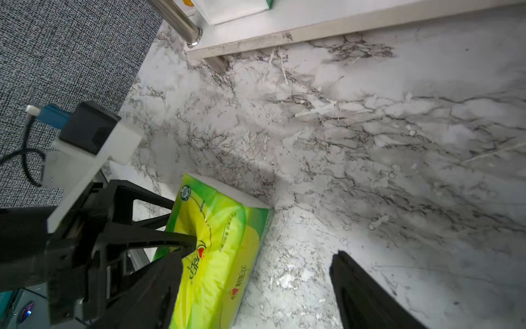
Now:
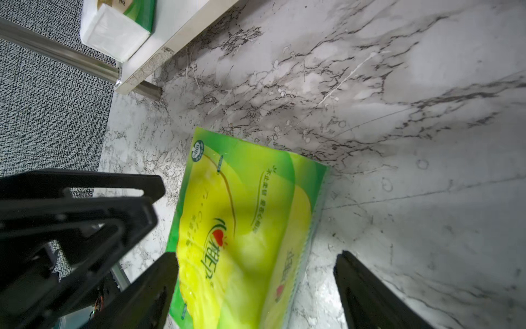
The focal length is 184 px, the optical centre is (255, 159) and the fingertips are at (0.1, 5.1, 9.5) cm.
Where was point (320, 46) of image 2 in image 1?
[479, 101]
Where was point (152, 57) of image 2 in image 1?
[263, 37]
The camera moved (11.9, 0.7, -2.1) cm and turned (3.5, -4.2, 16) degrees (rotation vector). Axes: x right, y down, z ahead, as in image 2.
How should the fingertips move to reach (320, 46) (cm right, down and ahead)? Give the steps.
In image 1: (479, 101)
Lens distortion: small
Without the rotation = (479, 101) rotated by (-3.5, 4.2, -16) degrees = (482, 43)
Disparity in x = 482 - 320 = 162 px
Pixels from centre = 482 - 255 = 227 px
Depth = (focal length * move right - pixels from centre * move ahead) / disparity = (184 * 11.9 - 227 * (-2.1)) / 162 = (2189.6 - (-476.7)) / 162 = 2666.3 / 162 = 16.5 cm
Right of the camera: about 5.8 cm
Down from the camera: about -9.4 cm
Offset = (right, down, depth) - fingertips = (5.8, -9.4, 16.5) - (0.1, 5.1, 9.5) = (5.7, -14.5, 7.0) cm
Between the fingers? no
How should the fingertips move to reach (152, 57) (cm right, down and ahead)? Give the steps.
In image 1: (263, 37)
Lens distortion: small
Without the rotation = (263, 37) rotated by (-3.5, 4.2, -16) degrees = (245, 53)
Disparity in x = 245 - 152 = 93 px
Pixels from centre = 245 - 255 = -10 px
Depth = (focal length * move right - pixels from centre * move ahead) / disparity = (184 * 11.9 - (-10) * (-2.1)) / 93 = (2189.6 - 21) / 93 = 2168.6 / 93 = 23.3 cm
Right of the camera: about -13.1 cm
Down from the camera: about -12.0 cm
Offset = (right, down, depth) - fingertips = (-13.1, -12.0, 23.3) - (0.1, 5.1, 9.5) = (-13.2, -17.1, 13.8) cm
Between the fingers? no
